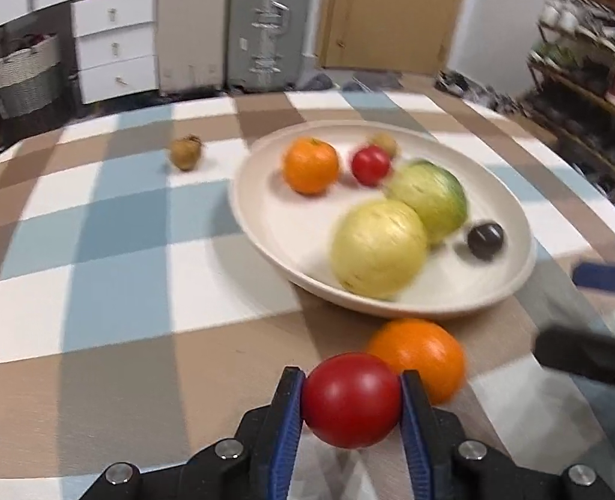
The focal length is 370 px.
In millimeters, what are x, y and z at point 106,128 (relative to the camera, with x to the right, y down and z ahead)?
(-216, -131, 338)

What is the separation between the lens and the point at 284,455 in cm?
8.1

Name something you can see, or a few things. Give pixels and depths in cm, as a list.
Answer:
- red tomato [351, 398]: 10.0 cm
- loose orange [418, 354]: 12.8 cm
- plate [505, 291]: 16.8 cm

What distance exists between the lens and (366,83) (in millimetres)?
1880

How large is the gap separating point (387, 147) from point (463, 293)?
132 millimetres

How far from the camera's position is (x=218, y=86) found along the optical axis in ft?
4.916

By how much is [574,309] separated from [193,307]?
0.239 metres

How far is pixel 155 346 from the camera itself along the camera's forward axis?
0.541 ft

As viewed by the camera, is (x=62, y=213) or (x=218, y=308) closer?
(x=218, y=308)

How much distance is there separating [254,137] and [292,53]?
1.358 m

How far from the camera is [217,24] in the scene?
1297 mm

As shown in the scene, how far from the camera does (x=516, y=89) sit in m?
1.711

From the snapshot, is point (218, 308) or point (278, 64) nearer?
point (218, 308)

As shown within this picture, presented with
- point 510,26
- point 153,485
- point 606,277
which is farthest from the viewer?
point 510,26

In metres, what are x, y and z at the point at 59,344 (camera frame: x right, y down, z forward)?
(-0.132, 0.045, 0.158)

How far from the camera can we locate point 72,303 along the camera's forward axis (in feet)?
0.585

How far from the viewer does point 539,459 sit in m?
0.127

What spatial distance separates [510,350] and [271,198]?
17.6 centimetres
